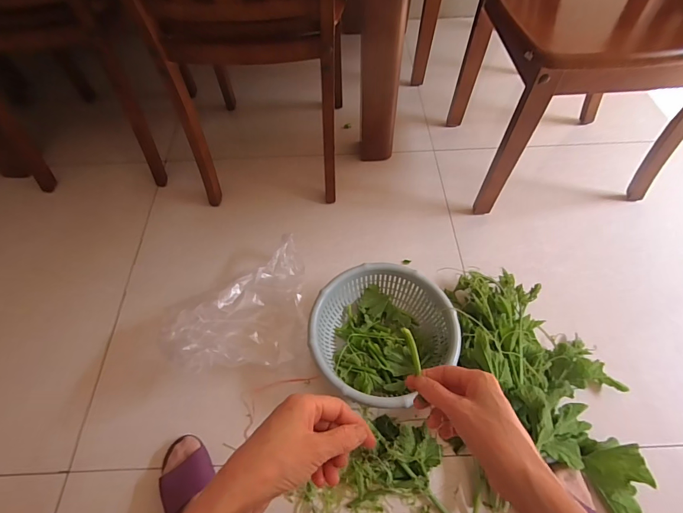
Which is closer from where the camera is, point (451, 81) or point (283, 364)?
point (283, 364)

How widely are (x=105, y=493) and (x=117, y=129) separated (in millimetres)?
1182

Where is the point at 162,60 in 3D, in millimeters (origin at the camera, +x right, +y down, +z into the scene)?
(-355, -388, 733)

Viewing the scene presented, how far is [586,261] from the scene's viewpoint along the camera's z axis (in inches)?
35.99

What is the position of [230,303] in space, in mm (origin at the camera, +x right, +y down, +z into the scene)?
(-224, 94, 742)

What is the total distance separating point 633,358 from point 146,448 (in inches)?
40.71

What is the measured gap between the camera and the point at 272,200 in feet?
3.379

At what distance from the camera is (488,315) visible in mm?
763

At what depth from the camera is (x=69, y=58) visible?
1.200 meters

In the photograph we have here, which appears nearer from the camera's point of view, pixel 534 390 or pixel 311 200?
pixel 534 390

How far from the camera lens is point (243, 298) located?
75.7 cm

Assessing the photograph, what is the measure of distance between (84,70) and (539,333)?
62.00 inches

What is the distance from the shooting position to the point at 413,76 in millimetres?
1353

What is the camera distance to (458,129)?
1.205 metres

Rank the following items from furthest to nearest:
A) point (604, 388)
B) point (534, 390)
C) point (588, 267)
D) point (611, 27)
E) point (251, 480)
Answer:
point (611, 27) → point (588, 267) → point (604, 388) → point (534, 390) → point (251, 480)

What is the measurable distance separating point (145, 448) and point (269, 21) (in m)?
0.878

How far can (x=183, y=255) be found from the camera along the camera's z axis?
93.5 cm

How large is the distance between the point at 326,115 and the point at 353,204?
0.252 metres

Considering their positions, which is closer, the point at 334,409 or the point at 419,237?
the point at 334,409

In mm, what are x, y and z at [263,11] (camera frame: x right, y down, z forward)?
(-140, -437, 660)

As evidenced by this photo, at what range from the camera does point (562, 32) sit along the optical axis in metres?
1.179

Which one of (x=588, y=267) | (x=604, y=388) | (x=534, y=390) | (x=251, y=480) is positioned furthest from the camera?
(x=588, y=267)

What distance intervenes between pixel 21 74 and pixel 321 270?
1.228 m
